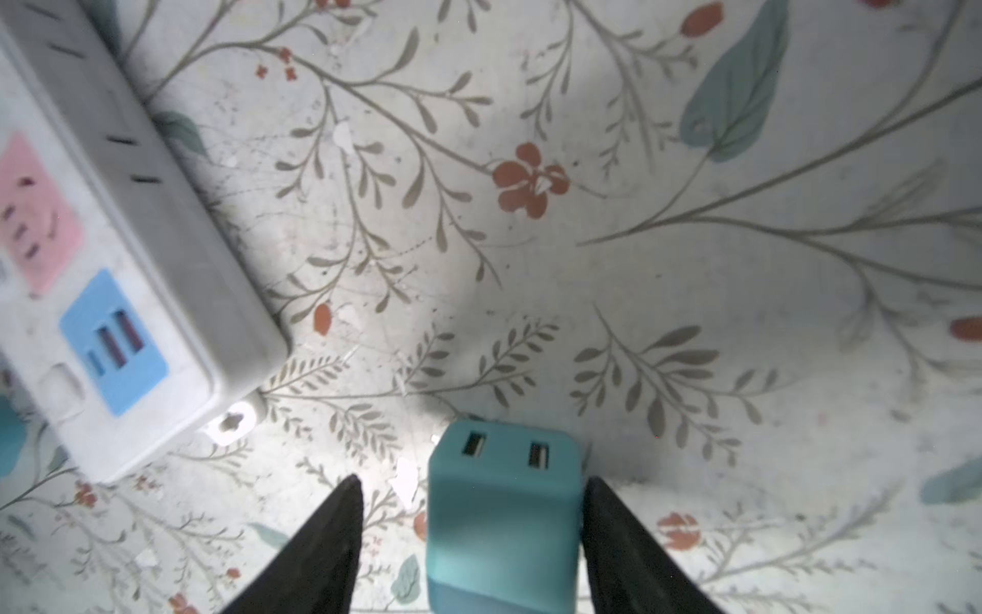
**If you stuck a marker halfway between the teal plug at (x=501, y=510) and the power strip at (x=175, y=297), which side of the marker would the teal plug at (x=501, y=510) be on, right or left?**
right

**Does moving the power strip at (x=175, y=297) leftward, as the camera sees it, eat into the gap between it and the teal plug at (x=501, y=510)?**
no

